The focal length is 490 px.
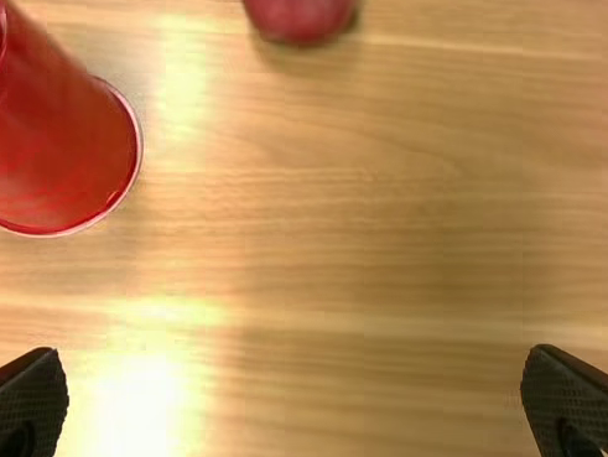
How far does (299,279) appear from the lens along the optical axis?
0.837 feet

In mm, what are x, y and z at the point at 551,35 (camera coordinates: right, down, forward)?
(151, -118, 293)

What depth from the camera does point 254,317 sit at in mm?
250

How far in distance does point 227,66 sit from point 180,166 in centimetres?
6.5

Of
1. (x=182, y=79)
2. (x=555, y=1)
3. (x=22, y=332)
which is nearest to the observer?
(x=22, y=332)

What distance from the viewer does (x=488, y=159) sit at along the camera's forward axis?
0.905 ft

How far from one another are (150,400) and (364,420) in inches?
4.20

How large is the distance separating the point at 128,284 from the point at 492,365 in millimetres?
193

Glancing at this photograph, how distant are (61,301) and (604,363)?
0.28m

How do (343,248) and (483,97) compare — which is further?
(483,97)

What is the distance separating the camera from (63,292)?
244 mm

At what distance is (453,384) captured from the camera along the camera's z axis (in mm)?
253

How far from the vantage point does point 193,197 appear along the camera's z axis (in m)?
0.26

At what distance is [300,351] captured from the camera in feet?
0.82

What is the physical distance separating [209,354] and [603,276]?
0.22 metres

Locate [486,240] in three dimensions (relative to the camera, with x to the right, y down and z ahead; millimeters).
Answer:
(99, 7, 267)

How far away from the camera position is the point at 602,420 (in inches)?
2.57

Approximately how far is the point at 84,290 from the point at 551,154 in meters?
0.27

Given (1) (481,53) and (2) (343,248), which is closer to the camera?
(2) (343,248)

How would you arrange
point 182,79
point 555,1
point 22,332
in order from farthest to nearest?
point 555,1
point 182,79
point 22,332

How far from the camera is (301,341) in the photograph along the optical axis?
0.25 metres

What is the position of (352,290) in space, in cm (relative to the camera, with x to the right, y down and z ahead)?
(2.5, 3.2, 25.7)
